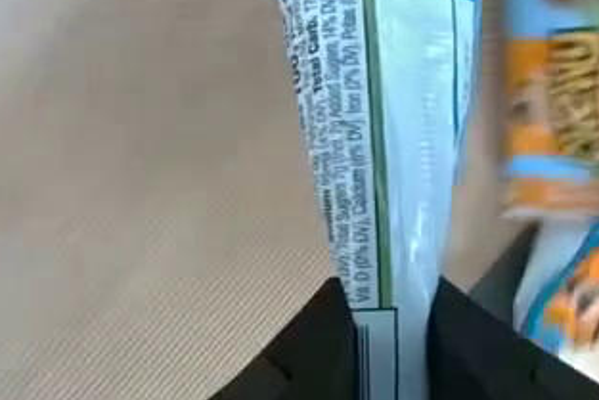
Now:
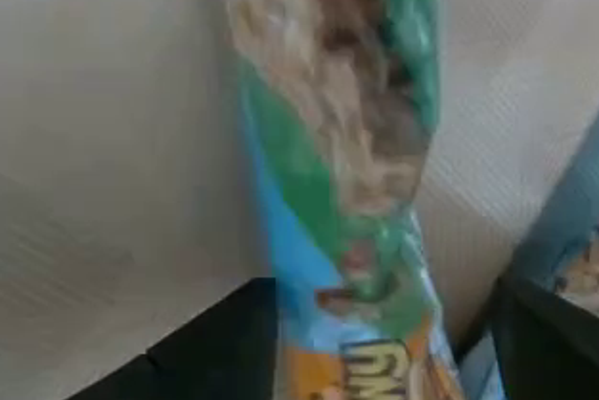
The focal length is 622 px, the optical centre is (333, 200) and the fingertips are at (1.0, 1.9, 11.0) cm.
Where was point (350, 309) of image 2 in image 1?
[563, 1]
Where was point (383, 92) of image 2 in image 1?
out of view
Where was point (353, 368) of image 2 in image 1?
[556, 54]
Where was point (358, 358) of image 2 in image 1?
[562, 44]
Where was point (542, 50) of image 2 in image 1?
out of view
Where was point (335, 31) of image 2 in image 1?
out of view
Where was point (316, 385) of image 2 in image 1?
[523, 71]
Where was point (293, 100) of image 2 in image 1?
out of view
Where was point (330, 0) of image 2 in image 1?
out of view
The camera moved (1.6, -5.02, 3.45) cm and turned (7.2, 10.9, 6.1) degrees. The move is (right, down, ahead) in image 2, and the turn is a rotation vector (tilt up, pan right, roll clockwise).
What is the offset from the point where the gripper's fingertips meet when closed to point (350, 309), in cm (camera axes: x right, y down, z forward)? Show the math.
Match in image 1: (563, 1)
Lens distortion: small
Without the rotation = (563, 1) rotated by (-7.2, -10.9, -6.1) degrees = (415, 76)
Parallax in y = 76 - 309 = -233 px
Pixels from centre = 76 - 200 = -124 px
Depth = (focal length * move down - pixels from centre * move ahead) / parallax = (622 * (-5.02) - (-124) * 3.45) / (-233) = (-3122.44 - (-427.8)) / (-233) = -2694.64 / (-233) = 11.6 cm
Right of the camera = (x - centre x) * depth / focal length = (350 - 333) * 11.6 / 622 = 0.3 cm
Down from the camera = (y - centre y) * depth / focal length = (309 - 200) * 11.6 / 622 = 2.0 cm
Offset = (right, down, depth) - fingertips = (0.3, 2.0, 11.6) - (1.0, 1.9, 11.0) = (-0.7, 0.1, 0.6) cm
Would the fingertips close on that exact spot? yes
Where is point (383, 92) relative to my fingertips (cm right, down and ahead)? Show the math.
Match in image 1: out of view, so can't triangulate
Depth ~ 9.8 cm
Right of the camera = (x - centre x) * depth / focal length = (383 - 333) * 9.8 / 622 = 0.8 cm
Down from the camera = (y - centre y) * depth / focal length = (92 - 200) * 9.8 / 622 = -1.7 cm
Offset = (right, down, depth) - fingertips = (0.8, -1.7, 9.8) - (1.0, 1.9, 11.0) = (-0.2, -3.6, -1.2) cm
Would the fingertips close on that exact spot? no
